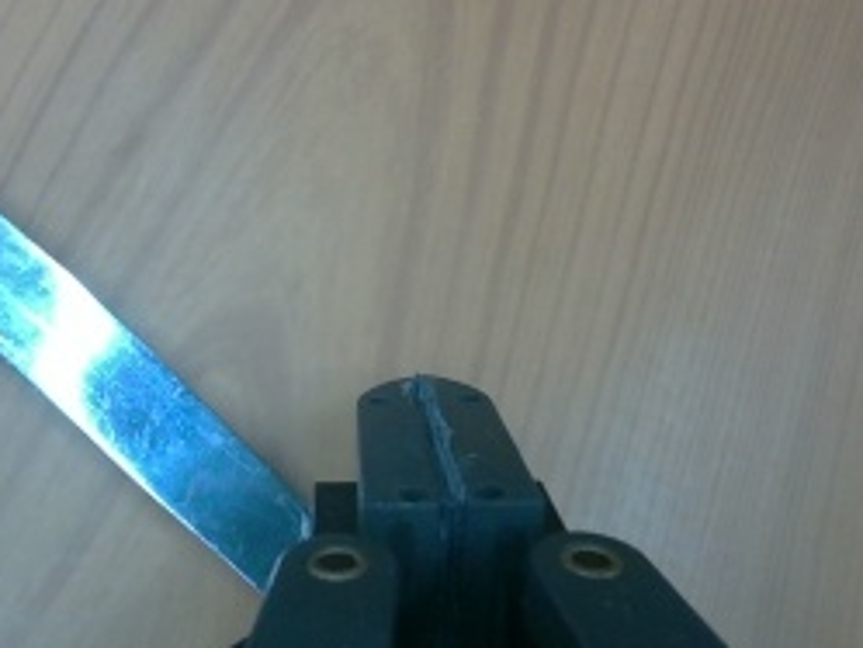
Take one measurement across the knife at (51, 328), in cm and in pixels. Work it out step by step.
Physical size ≈ 1.6 cm
Endpoints: (13, 370), (86, 291)
Size in the image = √((86 - 13)² + (370 - 291)²) = 108 px
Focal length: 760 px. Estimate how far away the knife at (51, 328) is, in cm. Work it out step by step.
Depth = focal length × physical size / size in the image = 760 × 1.6 / 108 = 11.3 cm
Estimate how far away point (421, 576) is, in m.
0.08
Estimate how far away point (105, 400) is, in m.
0.11
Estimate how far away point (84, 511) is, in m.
0.11
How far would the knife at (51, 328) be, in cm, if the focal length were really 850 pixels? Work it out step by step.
Depth = focal length × physical size / size in the image = 850 × 1.6 / 108 = 12.6 cm
